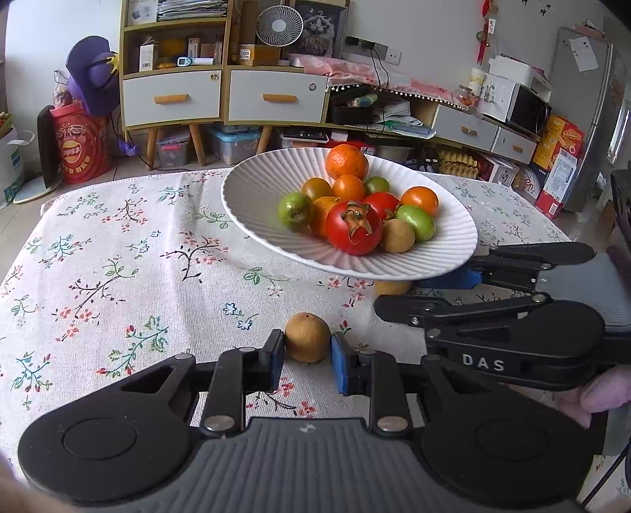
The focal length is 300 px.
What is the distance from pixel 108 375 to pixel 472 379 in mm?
171

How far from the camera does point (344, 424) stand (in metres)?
0.061

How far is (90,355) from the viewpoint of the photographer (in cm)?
13.4

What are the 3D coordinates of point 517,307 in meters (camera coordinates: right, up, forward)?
(0.100, -0.018, 0.112)

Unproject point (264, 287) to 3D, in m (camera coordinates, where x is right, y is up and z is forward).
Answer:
(-0.028, -0.012, 0.190)

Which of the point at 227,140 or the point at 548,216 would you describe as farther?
the point at 548,216

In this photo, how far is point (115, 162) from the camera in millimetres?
999

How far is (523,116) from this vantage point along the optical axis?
114.0 centimetres

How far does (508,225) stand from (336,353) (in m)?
0.355

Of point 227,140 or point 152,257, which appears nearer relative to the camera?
point 152,257

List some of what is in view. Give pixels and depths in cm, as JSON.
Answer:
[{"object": "counter", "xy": [118, 252], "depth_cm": 20.0}, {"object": "pebbly-skinned mandarin", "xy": [348, 161], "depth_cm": 25.0}, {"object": "glossy red persimmon", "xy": [353, 227], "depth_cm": 17.5}, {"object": "loose brown longan", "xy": [307, 336], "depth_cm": 14.2}, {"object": "bowl", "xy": [253, 198], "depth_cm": 22.2}, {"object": "matte tan longan", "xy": [396, 236], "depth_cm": 19.5}]

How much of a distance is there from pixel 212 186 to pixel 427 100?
1.236 meters

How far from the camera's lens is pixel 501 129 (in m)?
1.203

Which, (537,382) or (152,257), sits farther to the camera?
(152,257)

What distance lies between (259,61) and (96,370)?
1039mm

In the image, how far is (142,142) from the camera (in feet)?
3.047

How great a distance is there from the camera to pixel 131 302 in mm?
168

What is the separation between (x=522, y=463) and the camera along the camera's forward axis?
0.122 ft
